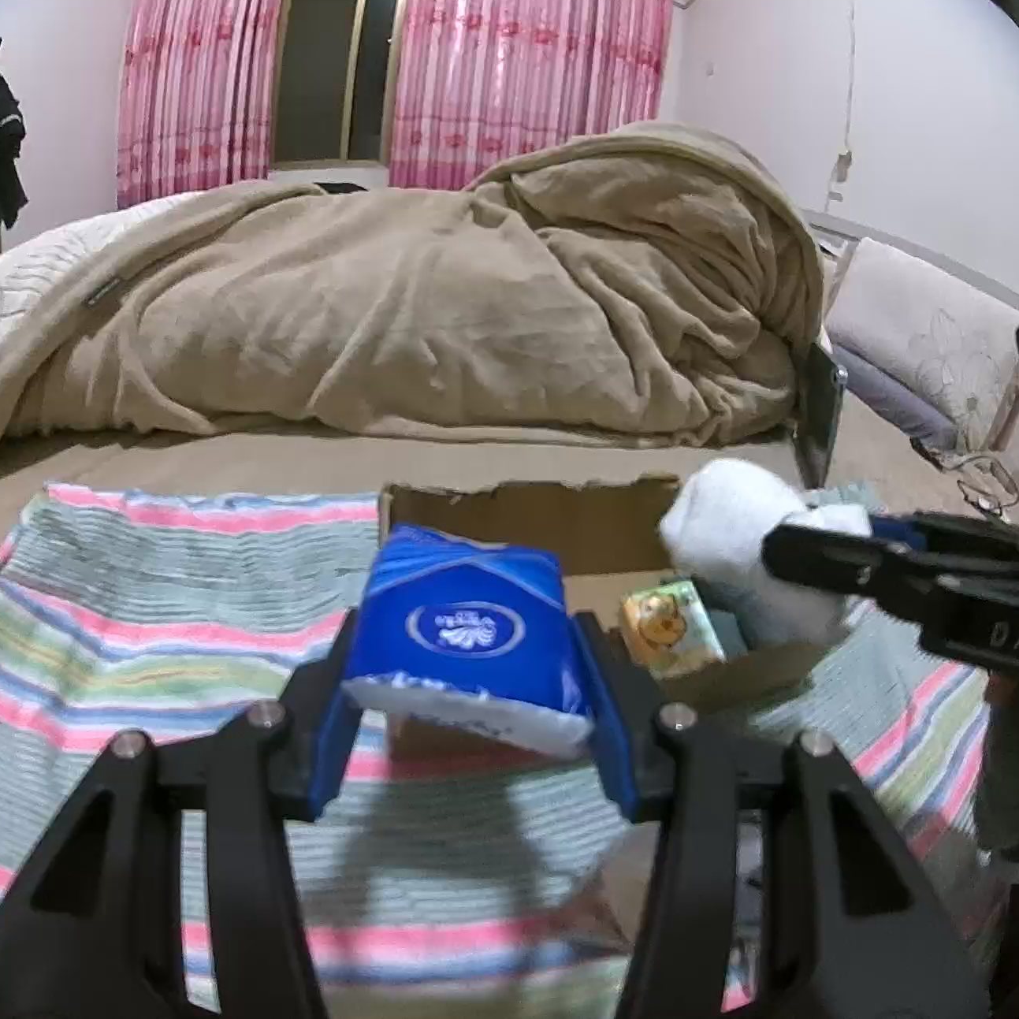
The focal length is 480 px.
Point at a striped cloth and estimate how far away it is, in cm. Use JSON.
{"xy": [158, 615], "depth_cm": 25.0}
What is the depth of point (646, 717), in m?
0.077
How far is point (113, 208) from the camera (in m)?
1.801
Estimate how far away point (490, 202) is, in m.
0.601
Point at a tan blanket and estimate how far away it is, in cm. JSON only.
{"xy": [626, 288], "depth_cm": 47.9}
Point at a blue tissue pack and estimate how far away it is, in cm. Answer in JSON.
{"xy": [464, 629], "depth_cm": 9.8}
